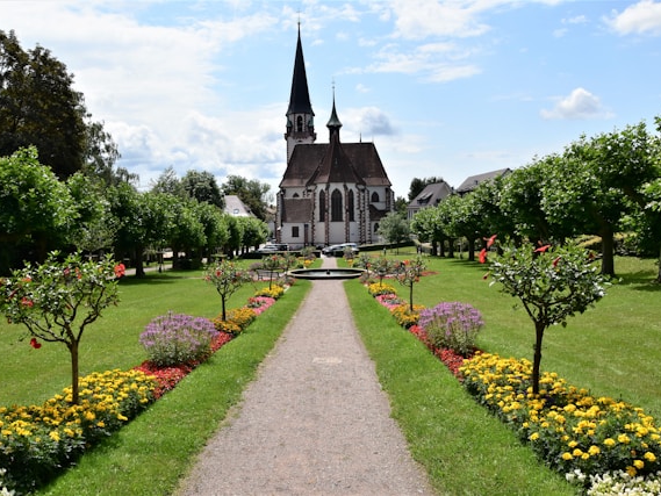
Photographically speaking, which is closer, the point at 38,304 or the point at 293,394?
the point at 38,304

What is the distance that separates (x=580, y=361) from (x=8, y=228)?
78.0 feet

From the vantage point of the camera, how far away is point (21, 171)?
84.2 feet

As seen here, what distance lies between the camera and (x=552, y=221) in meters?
31.0

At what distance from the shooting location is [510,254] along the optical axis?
9576 millimetres

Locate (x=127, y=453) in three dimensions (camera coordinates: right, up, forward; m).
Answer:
(-3.01, -3.05, 8.20)

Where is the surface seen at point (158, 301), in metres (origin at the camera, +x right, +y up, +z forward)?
(-8.39, -2.61, 27.03)

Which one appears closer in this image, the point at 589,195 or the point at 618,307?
the point at 618,307

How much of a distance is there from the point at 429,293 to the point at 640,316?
1123cm

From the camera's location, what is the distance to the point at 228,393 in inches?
455

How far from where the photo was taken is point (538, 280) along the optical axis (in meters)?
9.14

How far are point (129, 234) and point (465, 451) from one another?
36.0 metres

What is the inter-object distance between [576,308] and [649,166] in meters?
22.1

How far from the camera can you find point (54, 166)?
42.7 m

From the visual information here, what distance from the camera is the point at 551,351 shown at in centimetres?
1476

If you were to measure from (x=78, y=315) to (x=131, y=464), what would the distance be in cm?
1601

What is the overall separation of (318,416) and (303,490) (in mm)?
2994

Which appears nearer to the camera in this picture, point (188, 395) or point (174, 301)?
point (188, 395)

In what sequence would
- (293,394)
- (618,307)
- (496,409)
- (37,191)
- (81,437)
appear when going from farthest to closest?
(37,191) > (618,307) > (293,394) > (496,409) > (81,437)

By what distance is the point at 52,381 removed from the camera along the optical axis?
12164 mm

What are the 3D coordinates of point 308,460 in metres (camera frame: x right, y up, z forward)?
(-0.33, -3.16, 8.25)

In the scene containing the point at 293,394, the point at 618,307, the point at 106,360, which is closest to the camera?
the point at 293,394

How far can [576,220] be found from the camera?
3050 cm
